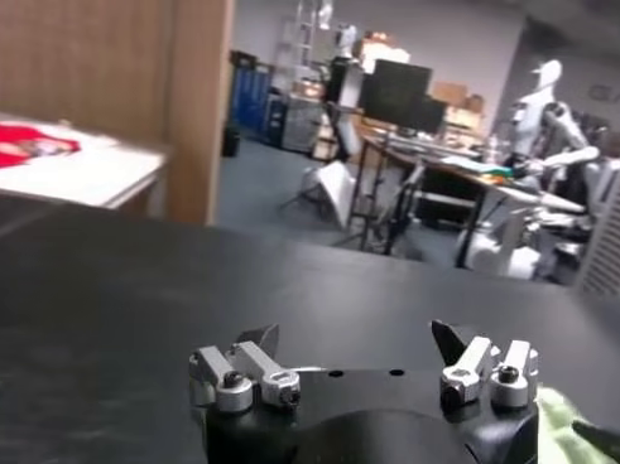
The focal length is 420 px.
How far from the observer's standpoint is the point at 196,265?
20.21 inches

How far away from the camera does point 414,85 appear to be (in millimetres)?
2125

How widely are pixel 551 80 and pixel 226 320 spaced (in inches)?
113.36

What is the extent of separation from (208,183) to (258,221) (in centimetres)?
205.3

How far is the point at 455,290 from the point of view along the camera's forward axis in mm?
586

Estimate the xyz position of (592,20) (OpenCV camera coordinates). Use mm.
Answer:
(4612, -3449, 6375)

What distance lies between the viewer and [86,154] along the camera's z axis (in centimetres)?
90.4

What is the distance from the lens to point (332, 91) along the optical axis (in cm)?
301.9

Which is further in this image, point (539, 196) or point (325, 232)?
point (325, 232)

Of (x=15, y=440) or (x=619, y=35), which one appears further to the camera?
(x=619, y=35)

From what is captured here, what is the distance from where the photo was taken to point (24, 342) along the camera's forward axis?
1.108 ft

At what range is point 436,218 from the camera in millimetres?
4101

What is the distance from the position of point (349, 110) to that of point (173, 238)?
256.7cm

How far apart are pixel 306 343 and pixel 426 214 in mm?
3894

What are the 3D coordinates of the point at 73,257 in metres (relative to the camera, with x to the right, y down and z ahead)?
(-0.261, 0.029, 0.478)

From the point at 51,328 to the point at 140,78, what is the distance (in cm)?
115.5

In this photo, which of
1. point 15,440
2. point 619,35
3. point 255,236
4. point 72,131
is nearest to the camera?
point 15,440

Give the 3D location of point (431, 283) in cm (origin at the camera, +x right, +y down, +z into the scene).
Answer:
(17.7, 7.5, 59.4)

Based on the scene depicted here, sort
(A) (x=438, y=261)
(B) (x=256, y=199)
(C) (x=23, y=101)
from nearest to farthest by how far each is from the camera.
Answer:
(C) (x=23, y=101) → (A) (x=438, y=261) → (B) (x=256, y=199)

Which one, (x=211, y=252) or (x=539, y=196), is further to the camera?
(x=539, y=196)

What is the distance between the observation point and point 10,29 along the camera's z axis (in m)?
1.187

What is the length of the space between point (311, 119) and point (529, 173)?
405.8 cm

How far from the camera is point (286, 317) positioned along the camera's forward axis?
0.441 m
